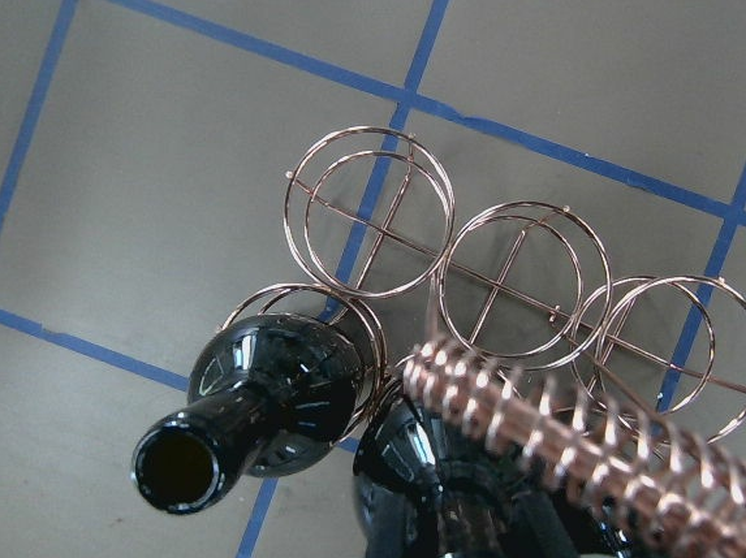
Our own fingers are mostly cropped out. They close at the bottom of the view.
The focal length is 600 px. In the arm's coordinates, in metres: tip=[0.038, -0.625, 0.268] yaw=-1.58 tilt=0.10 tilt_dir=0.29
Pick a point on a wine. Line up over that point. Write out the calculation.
Wine: at (421, 458)
Where the gripper would land: (462, 531)
Offset right in the image ≈ -0.012 m
Offset up in the image ≈ 0.011 m
Image right, in the arm's axes = (cos(yaw), sin(yaw)) = (cos(-1.58), sin(-1.58)) = (-0.009, -1.000)
Image up, in the arm's axes = (-sin(yaw), cos(yaw)) = (1.000, -0.009)
Move = offset right × image right + offset up × image up = -0.012 × (-0.009, -1.000) + 0.011 × (1.000, -0.009) = (0.011, 0.012) m
New position = tip + move = (0.038, -0.625) + (0.011, 0.012) = (0.049, -0.613) m
Distance to move = √(0.011² + 0.012²) = 0.016 m
Lined up to begin with (within 0.02 m)? 0.016 < 0.02, so yes
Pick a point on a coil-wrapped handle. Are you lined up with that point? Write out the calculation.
Coil-wrapped handle: at (609, 480)
Where the gripper would land: (462, 531)
Offset right in the image ≈ 0.040 m
Offset up in the image ≈ 0.013 m
Image right, in the arm's axes = (cos(yaw), sin(yaw)) = (cos(-1.58), sin(-1.58)) = (-0.009, -1.000)
Image up, in the arm's axes = (-sin(yaw), cos(yaw)) = (1.000, -0.009)
Move = offset right × image right + offset up × image up = 0.040 × (-0.009, -1.000) + 0.013 × (1.000, -0.009) = (0.013, -0.040) m
New position = tip + move = (0.038, -0.625) + (0.013, -0.040) = (0.051, -0.665) m
Distance to move = √(0.013² + (-0.040)²) = 0.042 m
Lined up (within 0.02 m)? 0.042 ≥ 0.02, so no
